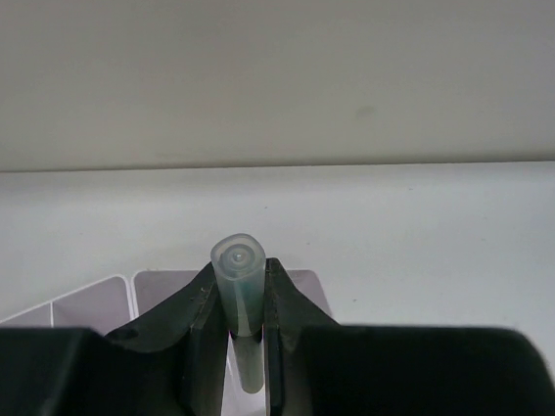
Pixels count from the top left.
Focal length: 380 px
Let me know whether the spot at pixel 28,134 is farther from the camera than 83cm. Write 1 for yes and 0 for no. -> 0
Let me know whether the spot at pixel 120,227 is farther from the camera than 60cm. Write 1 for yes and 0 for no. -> 0
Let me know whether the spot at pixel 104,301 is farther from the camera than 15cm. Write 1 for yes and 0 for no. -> 1
